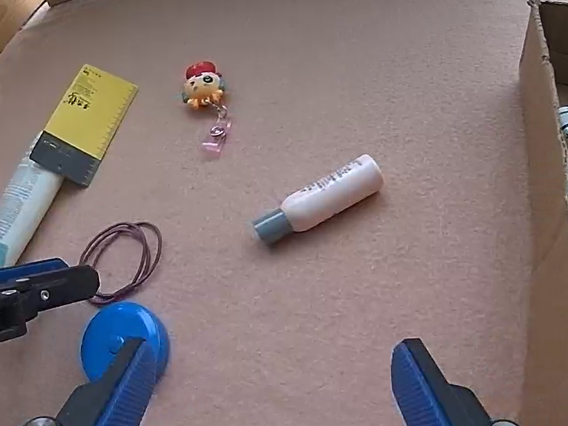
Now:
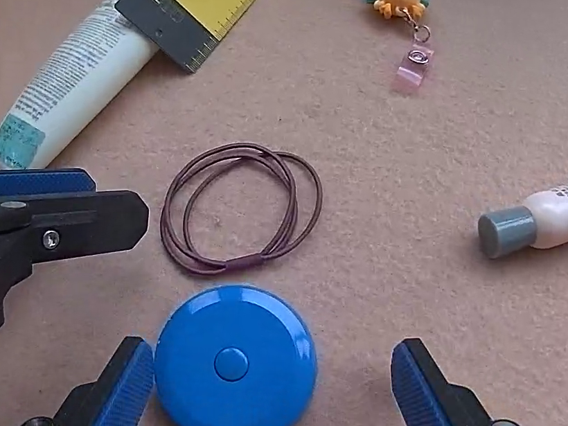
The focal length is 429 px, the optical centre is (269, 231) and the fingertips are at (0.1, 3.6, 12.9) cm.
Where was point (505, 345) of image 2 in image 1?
[287, 300]
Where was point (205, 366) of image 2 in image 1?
[105, 353]
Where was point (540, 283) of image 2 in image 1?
[312, 253]
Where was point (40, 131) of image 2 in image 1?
[5, 245]
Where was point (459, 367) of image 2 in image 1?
[256, 321]
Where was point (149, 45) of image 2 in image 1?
[57, 176]
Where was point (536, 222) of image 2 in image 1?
[285, 215]
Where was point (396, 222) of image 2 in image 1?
[207, 244]
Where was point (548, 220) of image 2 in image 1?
[293, 211]
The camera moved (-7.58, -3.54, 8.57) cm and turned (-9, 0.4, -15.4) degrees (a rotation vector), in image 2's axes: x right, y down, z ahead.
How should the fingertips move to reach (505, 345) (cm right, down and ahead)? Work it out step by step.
Same point in image 1: (287, 300)
Lens distortion: too large to triangulate
Depth ≈ 12.3 cm
Right of the camera ≈ 7.8 cm
Down from the camera ≈ 3.8 cm
From the fingertips = (right, down, depth) - fingertips = (7.8, 3.8, 12.3) - (0.1, 3.6, 12.9) = (7.7, 0.2, -0.6) cm
If I closed now, would that point be between the fingertips? no
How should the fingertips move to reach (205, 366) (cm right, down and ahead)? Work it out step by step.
Same point in image 1: (105, 353)
Lens distortion: significant, but it mostly cancels in the depth
With the camera's turn undone = (105, 353) rotated by (9, -0.4, 15.4) degrees = (88, 237)
Shift in y = 237 - 366 = -129 px
Pixels from centre = 237 - 231 = 6 px
Depth = (focal length * move down - pixels from centre * move ahead) / shift = (429 * (-3.54) - 6 * 8.57) / (-129) = (-1518.66 - 51.42) / (-129) = -1570.08 / (-129) = 12.2 cm
Right of the camera ≈ -1.9 cm
Down from the camera ≈ 4.0 cm
From the fingertips = (right, down, depth) - fingertips = (-1.9, 4.0, 12.2) - (0.1, 3.6, 12.9) = (-2.0, 0.4, -0.7) cm
If I closed now, would that point be between the fingertips? maybe
